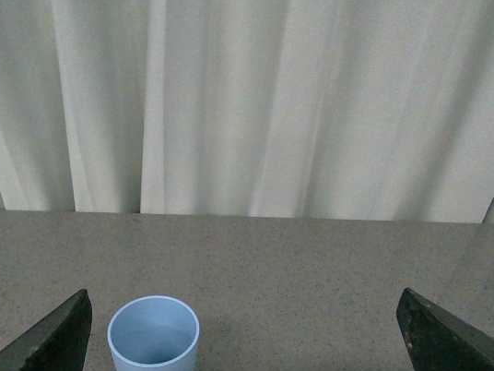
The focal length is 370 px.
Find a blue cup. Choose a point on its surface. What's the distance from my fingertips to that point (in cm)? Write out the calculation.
Where the fingertips would meet: pixel (238, 302), depth ≈ 10.2 cm
Blue cup: pixel (154, 330), depth ≈ 36.4 cm
Forward = object depth - fingertip depth = 36.4 - 10.2 = 26.2 cm
Right of the fingertips ≈ -6.0 cm
Down from the fingertips ≈ 8.3 cm
Straight-line distance = √(forward² + right² + down²) = √(26.2² + (-6.0)² + 8.3²) = 28.1 cm
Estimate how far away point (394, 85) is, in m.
0.553
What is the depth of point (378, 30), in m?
0.514
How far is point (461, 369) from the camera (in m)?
0.078
